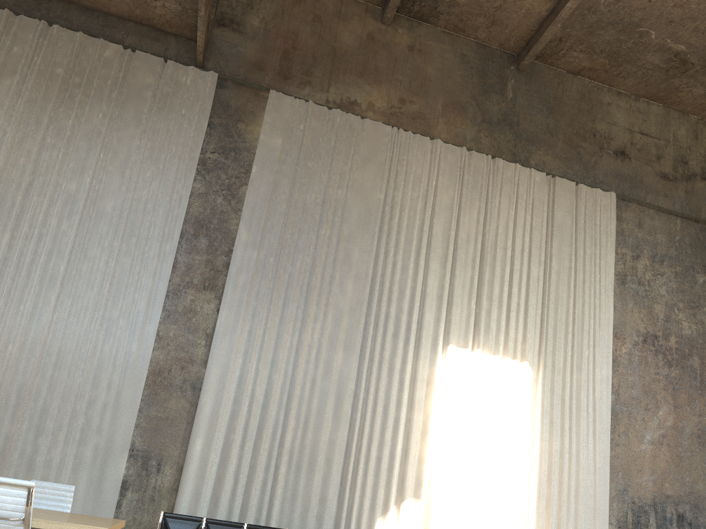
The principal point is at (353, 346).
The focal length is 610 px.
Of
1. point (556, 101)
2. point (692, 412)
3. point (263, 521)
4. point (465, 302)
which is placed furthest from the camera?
point (556, 101)

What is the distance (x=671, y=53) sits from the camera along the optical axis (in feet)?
42.5

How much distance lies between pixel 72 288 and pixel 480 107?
8.99m

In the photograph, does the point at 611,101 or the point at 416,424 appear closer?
the point at 416,424

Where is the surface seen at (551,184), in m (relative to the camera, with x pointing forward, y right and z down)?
(12.88, 4.23, -3.43)

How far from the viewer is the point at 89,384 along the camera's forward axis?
31.1 ft

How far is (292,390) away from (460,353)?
3274 mm

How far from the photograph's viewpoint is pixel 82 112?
10468 mm

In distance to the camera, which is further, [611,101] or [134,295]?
[611,101]

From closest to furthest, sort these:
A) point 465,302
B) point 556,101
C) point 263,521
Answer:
1. point 263,521
2. point 465,302
3. point 556,101

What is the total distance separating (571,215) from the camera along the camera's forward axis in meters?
12.8

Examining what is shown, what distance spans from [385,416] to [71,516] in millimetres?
6023

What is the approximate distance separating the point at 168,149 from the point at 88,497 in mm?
6023

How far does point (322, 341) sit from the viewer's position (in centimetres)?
1062

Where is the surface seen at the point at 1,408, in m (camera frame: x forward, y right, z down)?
(9.01, -5.23, 0.92)

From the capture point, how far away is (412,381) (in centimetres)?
1095

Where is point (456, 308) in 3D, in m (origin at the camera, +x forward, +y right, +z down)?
(11.45, 1.95, -0.71)

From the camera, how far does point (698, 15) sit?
12.0 metres

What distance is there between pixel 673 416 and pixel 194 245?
33.1ft

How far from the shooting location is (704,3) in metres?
11.7

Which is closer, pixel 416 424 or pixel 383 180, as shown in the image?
pixel 416 424

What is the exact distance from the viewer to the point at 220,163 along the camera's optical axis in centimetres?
1108

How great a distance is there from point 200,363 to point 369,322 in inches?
119
